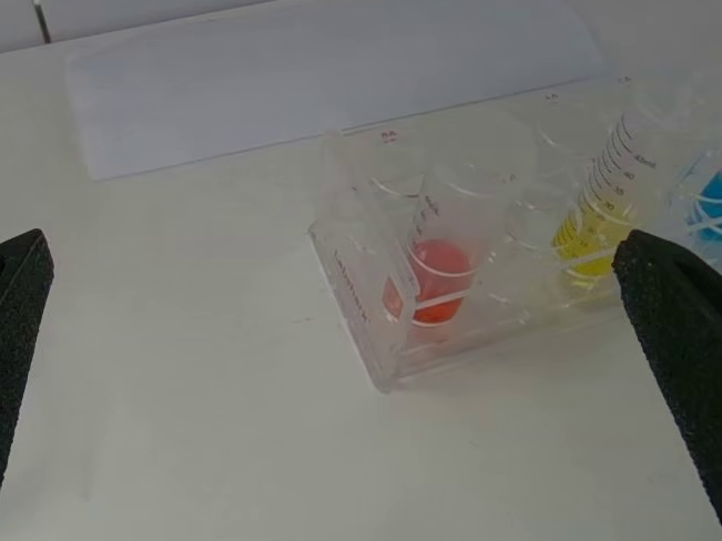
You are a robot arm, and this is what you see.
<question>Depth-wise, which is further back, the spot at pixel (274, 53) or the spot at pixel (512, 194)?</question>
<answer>the spot at pixel (274, 53)</answer>
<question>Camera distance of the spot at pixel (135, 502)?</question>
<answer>267mm</answer>
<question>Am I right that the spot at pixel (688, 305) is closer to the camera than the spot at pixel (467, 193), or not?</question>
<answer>yes</answer>
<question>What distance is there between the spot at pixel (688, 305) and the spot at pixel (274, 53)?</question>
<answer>340mm</answer>
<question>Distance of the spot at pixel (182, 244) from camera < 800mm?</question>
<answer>yes</answer>
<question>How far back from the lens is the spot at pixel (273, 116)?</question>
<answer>381mm</answer>
